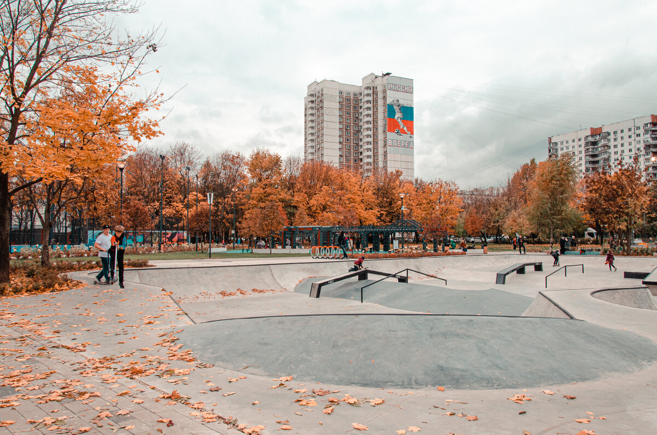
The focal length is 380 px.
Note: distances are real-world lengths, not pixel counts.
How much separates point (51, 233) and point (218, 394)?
51.7 m

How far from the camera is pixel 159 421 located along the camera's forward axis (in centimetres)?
327

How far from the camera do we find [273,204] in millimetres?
33375

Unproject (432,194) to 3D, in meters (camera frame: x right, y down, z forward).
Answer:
(13.91, -3.07, 50.25)

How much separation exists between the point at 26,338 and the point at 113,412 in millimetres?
3915

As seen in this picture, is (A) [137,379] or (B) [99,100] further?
(B) [99,100]

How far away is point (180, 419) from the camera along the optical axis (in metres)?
3.34

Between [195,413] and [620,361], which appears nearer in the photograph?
[195,413]

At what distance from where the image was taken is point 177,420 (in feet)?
10.9

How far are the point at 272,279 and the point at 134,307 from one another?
656 centimetres

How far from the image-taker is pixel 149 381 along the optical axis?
14.5 ft

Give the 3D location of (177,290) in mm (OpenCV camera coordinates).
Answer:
(-4957, 2384, 12336)

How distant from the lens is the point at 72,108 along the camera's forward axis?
36.5 ft

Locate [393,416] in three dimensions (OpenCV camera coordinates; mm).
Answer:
(604, 1834, 3477)

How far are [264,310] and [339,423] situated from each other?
6.80m

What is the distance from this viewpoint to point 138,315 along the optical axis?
796cm

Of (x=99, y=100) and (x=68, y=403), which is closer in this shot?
(x=68, y=403)

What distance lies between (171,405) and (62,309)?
245 inches

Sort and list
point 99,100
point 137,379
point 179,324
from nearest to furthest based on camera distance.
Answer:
1. point 137,379
2. point 179,324
3. point 99,100

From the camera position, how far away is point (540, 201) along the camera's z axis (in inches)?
1649

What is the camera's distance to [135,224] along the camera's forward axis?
29.9 meters

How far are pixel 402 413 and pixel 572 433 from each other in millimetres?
1383

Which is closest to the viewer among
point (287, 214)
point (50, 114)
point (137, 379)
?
point (137, 379)
